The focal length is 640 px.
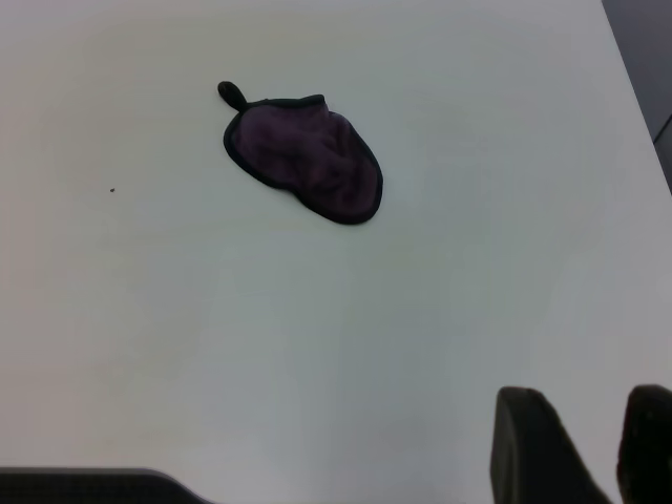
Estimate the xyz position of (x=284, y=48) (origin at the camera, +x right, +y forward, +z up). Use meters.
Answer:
(-0.050, 0.693, 0.226)

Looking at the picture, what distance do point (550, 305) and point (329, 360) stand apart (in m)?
0.20

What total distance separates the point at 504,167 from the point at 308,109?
19.9 cm

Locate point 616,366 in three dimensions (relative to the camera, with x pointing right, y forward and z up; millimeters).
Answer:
(231, 520, -88)

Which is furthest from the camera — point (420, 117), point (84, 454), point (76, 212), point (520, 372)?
point (420, 117)

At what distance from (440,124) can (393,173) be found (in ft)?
0.28

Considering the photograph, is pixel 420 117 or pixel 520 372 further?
pixel 420 117

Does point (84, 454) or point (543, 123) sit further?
point (543, 123)

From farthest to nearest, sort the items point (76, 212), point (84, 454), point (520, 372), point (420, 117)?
point (420, 117)
point (76, 212)
point (520, 372)
point (84, 454)

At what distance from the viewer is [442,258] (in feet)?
1.85

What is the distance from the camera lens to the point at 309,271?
1.798ft

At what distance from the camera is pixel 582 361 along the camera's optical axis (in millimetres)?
521

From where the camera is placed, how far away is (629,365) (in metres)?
0.52

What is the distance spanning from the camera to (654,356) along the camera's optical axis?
1.728 feet

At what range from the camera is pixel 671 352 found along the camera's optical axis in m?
0.53

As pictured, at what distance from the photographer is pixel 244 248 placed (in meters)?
0.56

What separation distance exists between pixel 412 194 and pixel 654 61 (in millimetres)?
411

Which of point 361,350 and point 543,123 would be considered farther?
point 543,123

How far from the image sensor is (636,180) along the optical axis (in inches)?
24.63

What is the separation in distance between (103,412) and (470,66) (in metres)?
0.51

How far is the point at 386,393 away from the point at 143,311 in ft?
0.68

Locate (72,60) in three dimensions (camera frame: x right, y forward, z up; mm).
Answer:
(-265, 663, 203)

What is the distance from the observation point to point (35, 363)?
49.1 centimetres
